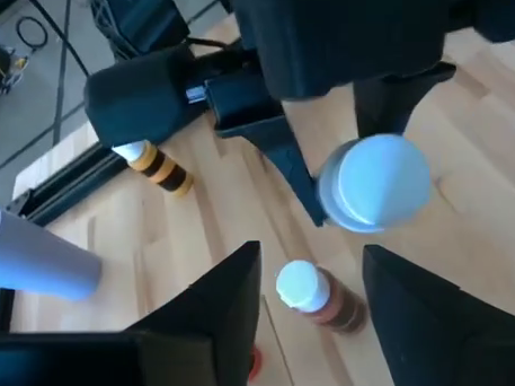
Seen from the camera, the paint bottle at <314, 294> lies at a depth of 21 centimetres.
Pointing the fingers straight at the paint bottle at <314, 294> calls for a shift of 1 centimetre to the right and 7 centimetres down.
